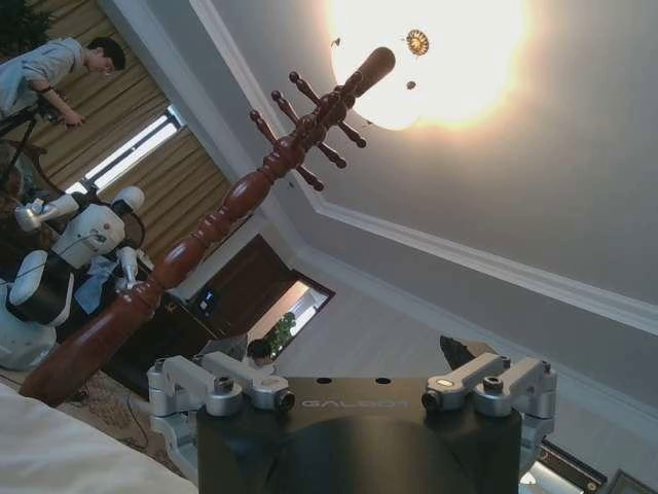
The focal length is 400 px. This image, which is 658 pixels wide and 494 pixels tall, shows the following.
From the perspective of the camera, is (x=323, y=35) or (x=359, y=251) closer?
(x=323, y=35)

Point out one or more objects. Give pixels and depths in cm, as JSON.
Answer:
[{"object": "post", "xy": [205, 236], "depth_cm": 94.6}]

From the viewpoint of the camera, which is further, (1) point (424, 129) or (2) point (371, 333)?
(2) point (371, 333)

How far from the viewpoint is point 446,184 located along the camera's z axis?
9.035ft

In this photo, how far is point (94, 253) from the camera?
7.745ft

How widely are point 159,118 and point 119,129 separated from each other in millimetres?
463

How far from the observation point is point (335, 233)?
446.7 centimetres

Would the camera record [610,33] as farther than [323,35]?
No

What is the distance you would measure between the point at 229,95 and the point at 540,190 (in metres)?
2.87

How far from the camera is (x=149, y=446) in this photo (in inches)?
105.03

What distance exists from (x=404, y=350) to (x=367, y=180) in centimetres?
171.0

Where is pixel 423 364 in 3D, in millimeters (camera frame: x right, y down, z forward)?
(920, 1081, 3758)

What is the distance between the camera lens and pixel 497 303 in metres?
3.14

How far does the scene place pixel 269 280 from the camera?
210.04 inches

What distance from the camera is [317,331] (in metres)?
4.58

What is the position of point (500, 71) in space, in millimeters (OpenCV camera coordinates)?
(828, -840, 1885)

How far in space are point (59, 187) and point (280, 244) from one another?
255.7cm

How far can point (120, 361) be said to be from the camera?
10.760ft
